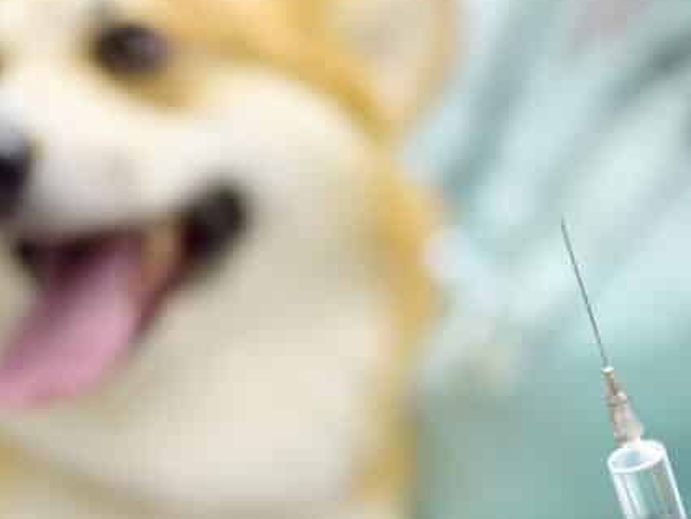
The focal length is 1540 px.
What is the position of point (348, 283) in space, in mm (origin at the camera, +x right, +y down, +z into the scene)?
(2, 12, 786)

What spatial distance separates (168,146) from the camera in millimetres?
712

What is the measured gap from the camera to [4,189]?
0.64 meters

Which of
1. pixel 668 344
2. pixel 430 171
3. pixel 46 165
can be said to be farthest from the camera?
pixel 430 171

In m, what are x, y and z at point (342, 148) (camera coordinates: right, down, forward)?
(0.00, -0.05, 0.77)

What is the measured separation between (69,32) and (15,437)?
0.19 m

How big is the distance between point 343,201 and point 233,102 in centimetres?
7

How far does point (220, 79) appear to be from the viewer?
2.49 feet

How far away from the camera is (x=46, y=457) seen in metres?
0.72

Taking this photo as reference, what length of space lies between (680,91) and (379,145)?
0.16 metres

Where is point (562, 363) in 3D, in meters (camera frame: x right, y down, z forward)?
(0.11, 0.05, 0.77)

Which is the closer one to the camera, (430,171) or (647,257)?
(647,257)

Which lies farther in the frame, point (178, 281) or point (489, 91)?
point (489, 91)

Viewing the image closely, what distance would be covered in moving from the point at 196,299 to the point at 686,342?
24cm

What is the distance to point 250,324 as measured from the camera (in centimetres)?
76

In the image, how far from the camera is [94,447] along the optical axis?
0.72 m

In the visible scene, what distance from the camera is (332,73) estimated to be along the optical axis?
78 centimetres

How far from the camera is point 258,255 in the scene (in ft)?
2.47

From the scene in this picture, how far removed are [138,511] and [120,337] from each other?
0.33 ft

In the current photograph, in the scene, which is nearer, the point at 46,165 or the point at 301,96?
the point at 46,165

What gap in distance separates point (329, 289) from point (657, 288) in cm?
16

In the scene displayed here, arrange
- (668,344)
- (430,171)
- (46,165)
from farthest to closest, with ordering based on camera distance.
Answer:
(430,171) > (668,344) > (46,165)

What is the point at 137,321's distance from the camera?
710 mm
